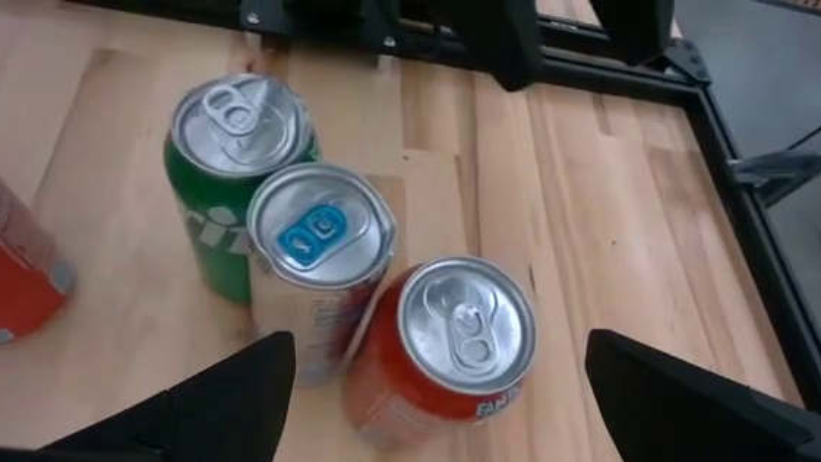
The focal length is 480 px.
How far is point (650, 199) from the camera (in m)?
0.403
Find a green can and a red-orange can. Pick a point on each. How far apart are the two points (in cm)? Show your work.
Green can: pixel (240, 133), depth: about 18.5 cm
Red-orange can: pixel (439, 366), depth: about 16.6 cm
Difference across the image: about 11.6 cm
Depth difference = 18.5 - 16.6 = 1.9 cm
Straight-line distance = sqrt(difference across the image^2 + depth difference^2) = sqrt(11.6^2 + 1.9^2) = 11.8 cm
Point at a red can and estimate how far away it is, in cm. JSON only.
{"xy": [3, 272], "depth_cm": 20.4}
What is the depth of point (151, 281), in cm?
27.7
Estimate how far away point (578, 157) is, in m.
0.408
